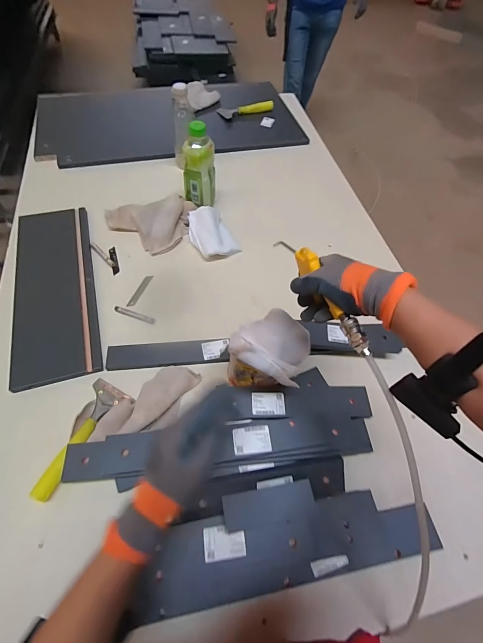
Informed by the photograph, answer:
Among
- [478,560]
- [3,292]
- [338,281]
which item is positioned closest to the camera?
[338,281]

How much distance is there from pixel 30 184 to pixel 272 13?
210.6cm

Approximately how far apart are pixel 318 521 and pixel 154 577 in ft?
0.848

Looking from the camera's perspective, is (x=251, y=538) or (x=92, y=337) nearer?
(x=251, y=538)

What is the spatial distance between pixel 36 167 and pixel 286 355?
0.998m

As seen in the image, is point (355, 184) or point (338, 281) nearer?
point (338, 281)

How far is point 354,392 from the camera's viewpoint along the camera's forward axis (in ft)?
1.987

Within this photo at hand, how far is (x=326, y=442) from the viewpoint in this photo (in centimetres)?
55.8

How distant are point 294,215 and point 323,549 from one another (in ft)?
2.760

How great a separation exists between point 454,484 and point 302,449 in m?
0.276

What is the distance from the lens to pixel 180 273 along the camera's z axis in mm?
832

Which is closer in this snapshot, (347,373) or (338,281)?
(338,281)

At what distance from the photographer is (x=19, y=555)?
0.489 meters

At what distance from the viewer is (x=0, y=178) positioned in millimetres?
1781

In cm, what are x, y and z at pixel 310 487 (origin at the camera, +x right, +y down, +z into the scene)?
(11.1, 26.7, 49.8)

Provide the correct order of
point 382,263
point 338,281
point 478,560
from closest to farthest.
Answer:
point 338,281, point 478,560, point 382,263

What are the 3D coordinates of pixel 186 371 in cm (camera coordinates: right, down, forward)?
(-11.3, 10.2, 63.7)

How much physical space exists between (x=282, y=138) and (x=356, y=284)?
1060 millimetres

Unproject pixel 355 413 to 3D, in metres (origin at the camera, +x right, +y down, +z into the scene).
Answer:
(0.213, 0.173, 0.581)

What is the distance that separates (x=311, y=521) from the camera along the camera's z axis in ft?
1.590

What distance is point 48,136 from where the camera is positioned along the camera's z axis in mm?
1019

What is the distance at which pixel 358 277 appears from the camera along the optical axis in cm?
35.2

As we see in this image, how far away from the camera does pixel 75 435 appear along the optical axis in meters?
0.560
